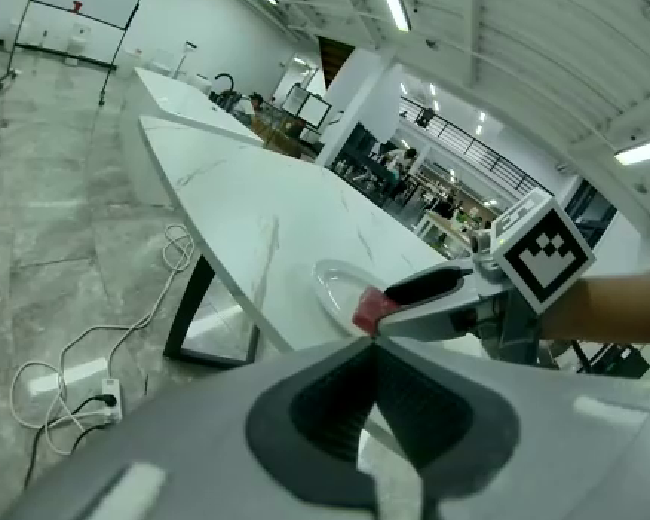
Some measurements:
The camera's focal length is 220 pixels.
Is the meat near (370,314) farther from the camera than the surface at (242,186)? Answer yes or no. No.
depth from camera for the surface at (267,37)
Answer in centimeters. Approximately 358.9cm.
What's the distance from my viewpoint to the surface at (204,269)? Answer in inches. Approximately 21.6in.
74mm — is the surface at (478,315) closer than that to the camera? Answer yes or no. No.
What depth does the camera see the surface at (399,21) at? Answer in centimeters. Approximately 170.9cm.
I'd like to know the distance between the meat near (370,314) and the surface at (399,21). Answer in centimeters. Approximately 337.7cm.
